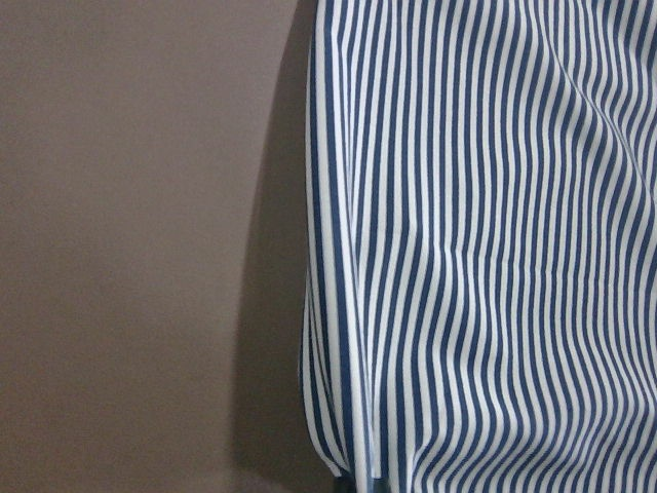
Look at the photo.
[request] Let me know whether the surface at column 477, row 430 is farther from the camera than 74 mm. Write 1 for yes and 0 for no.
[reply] 1
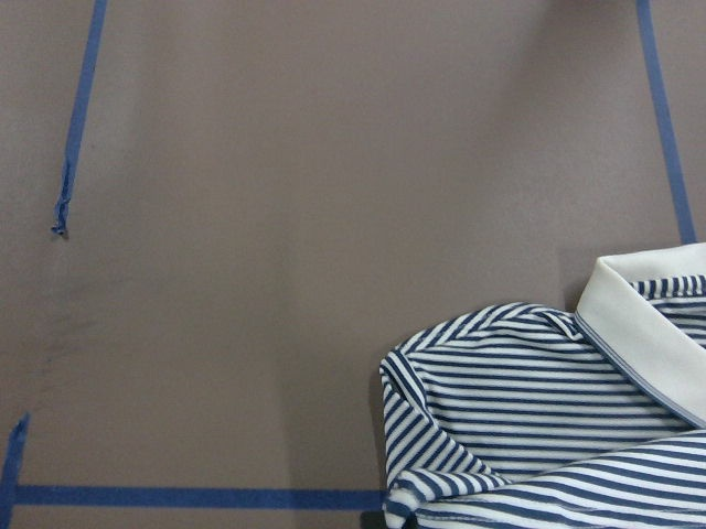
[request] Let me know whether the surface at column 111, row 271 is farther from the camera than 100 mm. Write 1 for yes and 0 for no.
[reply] 1
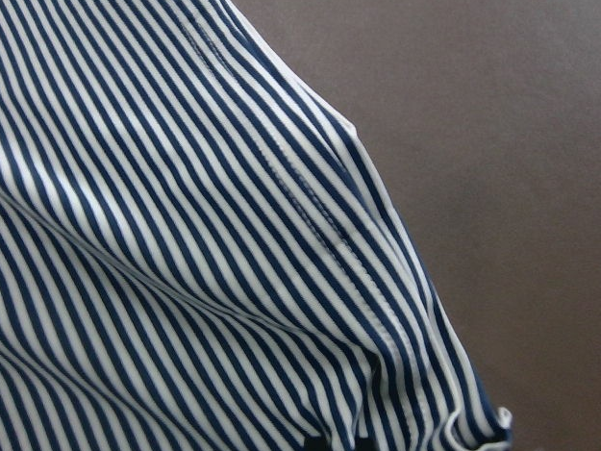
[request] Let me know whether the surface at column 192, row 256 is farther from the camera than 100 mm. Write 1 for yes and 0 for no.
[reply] 1
